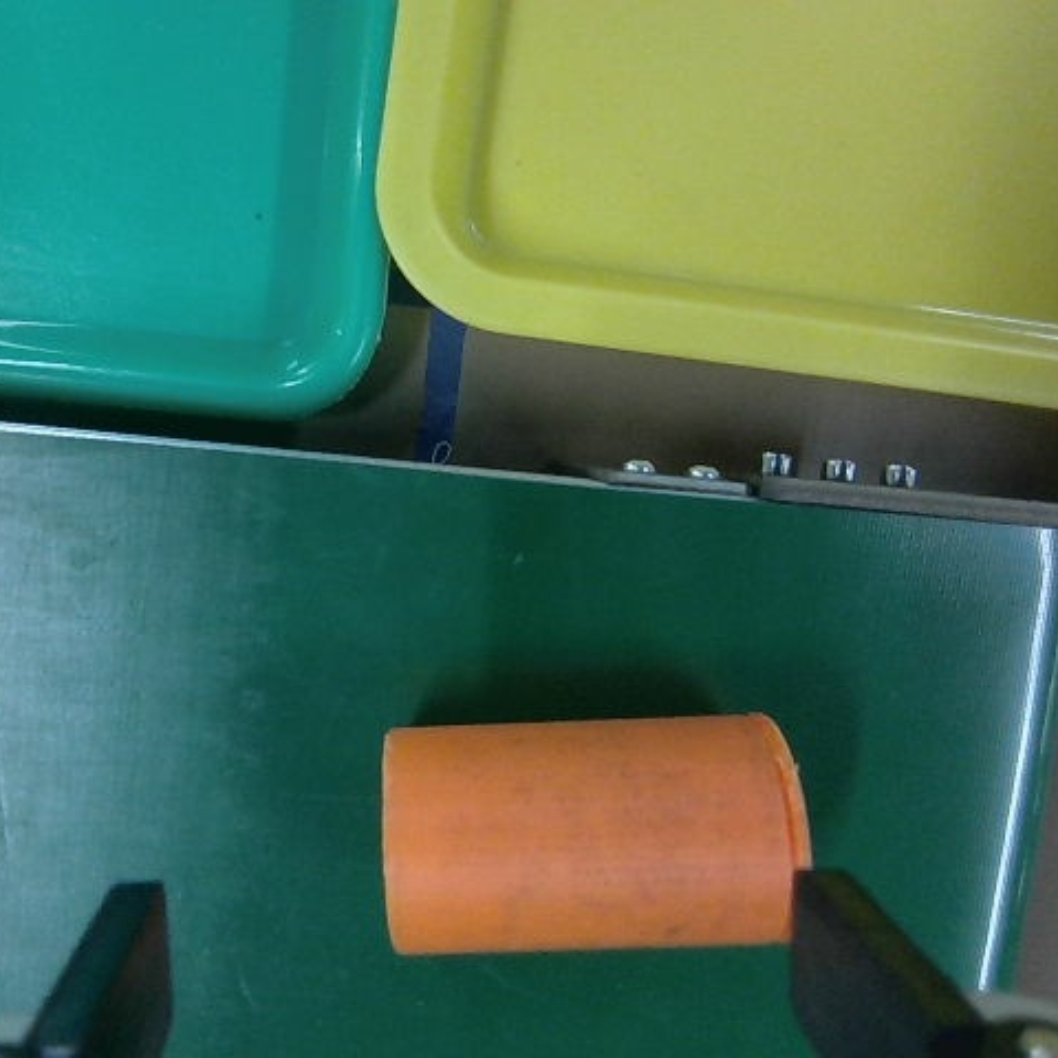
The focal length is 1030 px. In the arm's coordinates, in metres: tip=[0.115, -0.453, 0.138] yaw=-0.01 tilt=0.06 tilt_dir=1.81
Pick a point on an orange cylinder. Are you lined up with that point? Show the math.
Orange cylinder: at (596, 832)
Spot straight below the gripper: (461, 817)
Gap right in the image ≈ 0.026 m
Gap up in the image ≈ -0.003 m
Image right, in the arm's axes = (cos(yaw), sin(yaw)) = (cos(-0.01), sin(-0.01)) = (1.000, -0.010)
Image up, in the arm's axes = (-sin(yaw), cos(yaw)) = (0.010, 1.000)
Move = gap right × image right + gap up × image up = 0.026 × (1.000, -0.010) + (-0.003) × (0.010, 1.000) = (0.026, -0.003) m
Goal = tip + move = (0.115, -0.453) + (0.026, -0.003) = (0.141, -0.456) m
Distance to move = √(0.026² + (-0.003)²) = 0.026 m
Lined up (within 0.02 m)? 0.026 ≥ 0.02, so no
